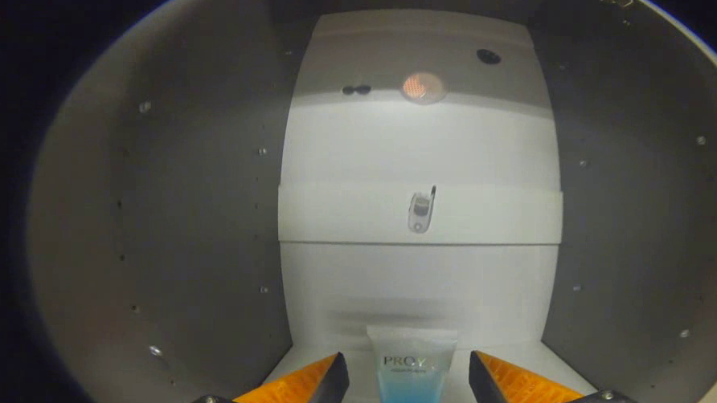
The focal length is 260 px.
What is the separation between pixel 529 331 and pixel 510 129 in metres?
0.298

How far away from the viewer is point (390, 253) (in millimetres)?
274

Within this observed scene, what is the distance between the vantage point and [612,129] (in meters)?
0.159

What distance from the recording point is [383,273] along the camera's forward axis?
0.895 feet

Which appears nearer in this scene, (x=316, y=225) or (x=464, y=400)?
(x=464, y=400)

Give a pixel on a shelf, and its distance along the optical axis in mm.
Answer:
[342,215], 287 mm

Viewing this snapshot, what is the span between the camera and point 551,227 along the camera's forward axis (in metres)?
0.249

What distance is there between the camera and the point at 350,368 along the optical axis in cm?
24.0

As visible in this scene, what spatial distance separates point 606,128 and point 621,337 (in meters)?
0.237

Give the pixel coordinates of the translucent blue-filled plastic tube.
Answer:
(411, 392)

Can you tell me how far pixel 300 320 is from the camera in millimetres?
288

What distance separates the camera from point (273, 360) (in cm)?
24.2

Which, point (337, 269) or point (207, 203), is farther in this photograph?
point (337, 269)

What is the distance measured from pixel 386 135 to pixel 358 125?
1.43 inches

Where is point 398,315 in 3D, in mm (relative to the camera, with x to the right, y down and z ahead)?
(41, 144, 265)

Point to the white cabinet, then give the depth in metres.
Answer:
[418,267], 0.268 metres

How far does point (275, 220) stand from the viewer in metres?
0.295

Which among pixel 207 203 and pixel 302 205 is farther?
pixel 302 205

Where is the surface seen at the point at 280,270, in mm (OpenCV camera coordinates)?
(-96, 89, 296)

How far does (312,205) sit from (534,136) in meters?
0.288
